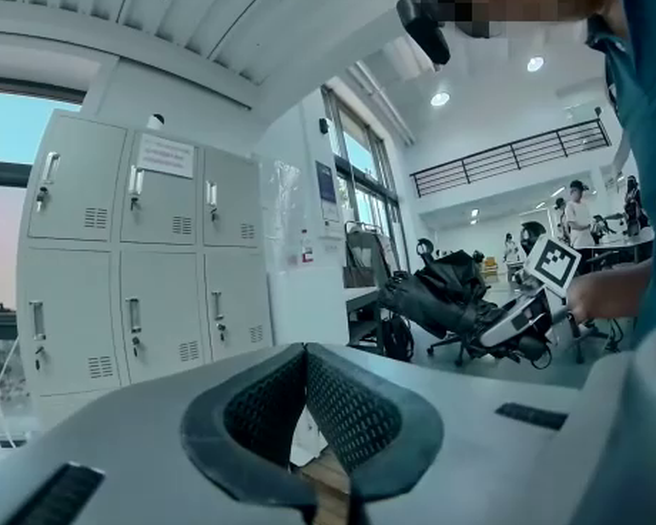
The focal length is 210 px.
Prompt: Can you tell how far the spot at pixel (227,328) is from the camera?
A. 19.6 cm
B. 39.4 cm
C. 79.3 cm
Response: C

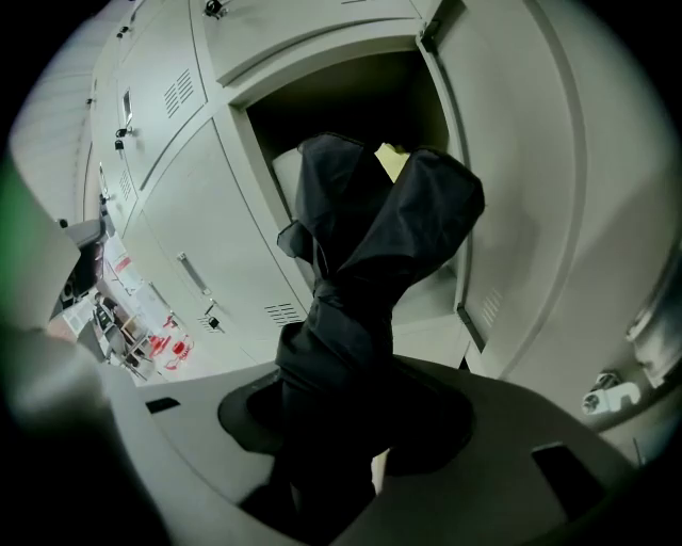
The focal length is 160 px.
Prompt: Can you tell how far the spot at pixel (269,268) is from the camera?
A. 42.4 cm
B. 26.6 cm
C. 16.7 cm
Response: B

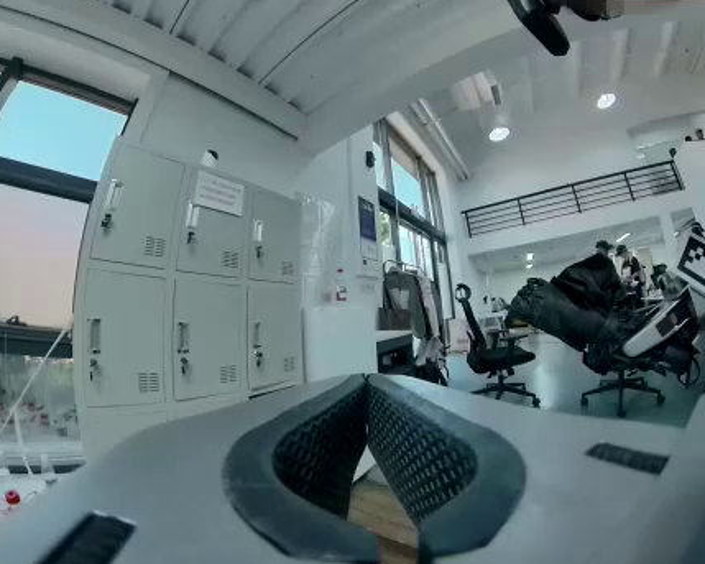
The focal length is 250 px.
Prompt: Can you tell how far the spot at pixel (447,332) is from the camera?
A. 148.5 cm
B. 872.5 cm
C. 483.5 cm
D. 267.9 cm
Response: C

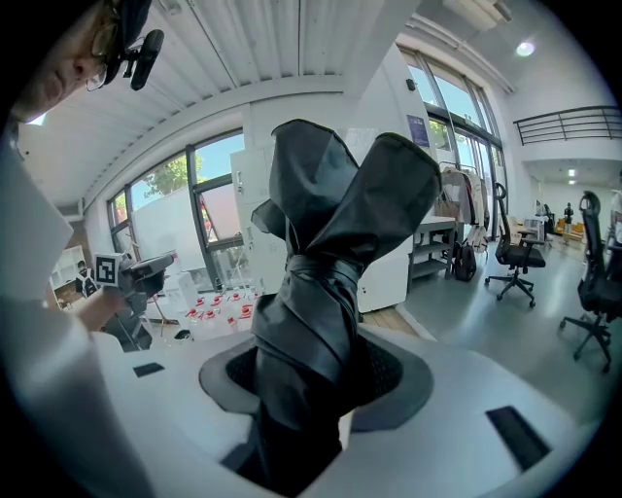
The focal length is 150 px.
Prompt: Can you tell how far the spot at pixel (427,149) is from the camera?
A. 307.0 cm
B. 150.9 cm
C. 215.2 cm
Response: B

